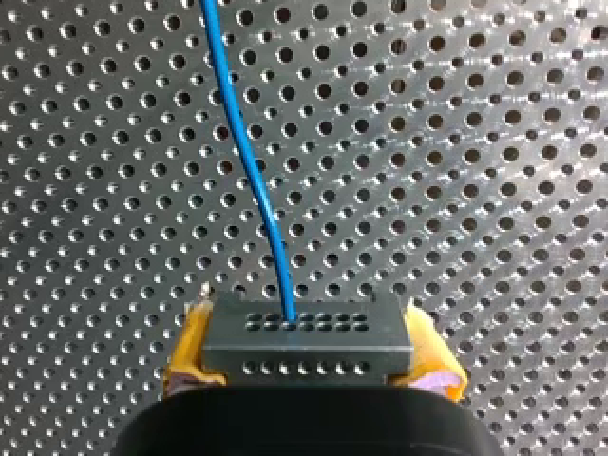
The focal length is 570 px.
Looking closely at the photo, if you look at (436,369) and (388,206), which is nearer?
(436,369)

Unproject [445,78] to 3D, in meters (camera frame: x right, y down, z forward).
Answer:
(0.075, -0.079, 0.308)

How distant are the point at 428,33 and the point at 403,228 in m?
0.109

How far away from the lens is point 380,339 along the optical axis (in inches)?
4.36

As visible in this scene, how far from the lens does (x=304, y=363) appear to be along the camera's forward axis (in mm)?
112

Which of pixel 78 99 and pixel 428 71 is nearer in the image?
pixel 428 71

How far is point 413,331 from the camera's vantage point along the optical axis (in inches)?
4.83

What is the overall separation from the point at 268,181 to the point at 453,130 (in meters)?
0.107

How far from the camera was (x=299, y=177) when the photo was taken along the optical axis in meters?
0.333

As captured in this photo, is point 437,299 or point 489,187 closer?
point 489,187

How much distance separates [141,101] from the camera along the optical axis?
32.9cm

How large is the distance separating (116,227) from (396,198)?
0.172m

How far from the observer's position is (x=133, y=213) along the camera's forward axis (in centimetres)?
35.0

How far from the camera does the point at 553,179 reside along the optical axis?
318mm

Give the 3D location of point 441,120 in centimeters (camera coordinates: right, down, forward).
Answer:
(7.6, -5.9, 31.8)

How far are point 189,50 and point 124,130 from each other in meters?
0.061

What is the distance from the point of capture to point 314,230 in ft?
1.121
